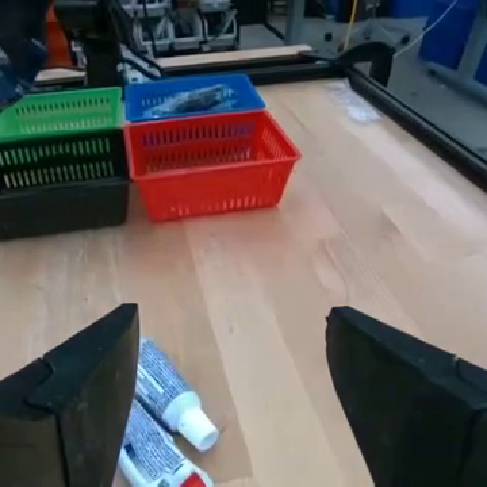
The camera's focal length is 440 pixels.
Input: Please say if the white tube at 168,398 is on the left or right of the tool.
A) left B) right
Output: A
Input: What is the separation between the fingertips and the round cap at 199,430?
A) 3.0 in B) 6.0 in
Output: B
Input: What advance is still needed to bring the fingertips level with the white tube at 168,398?
A) 2.6 in B) 4.2 in
Output: B
Input: Find how much the white tube at 168,398 is above or below the end effector axis, per the wrist camera.
A) down by 4.4 in B) up by 4.4 in
Output: A
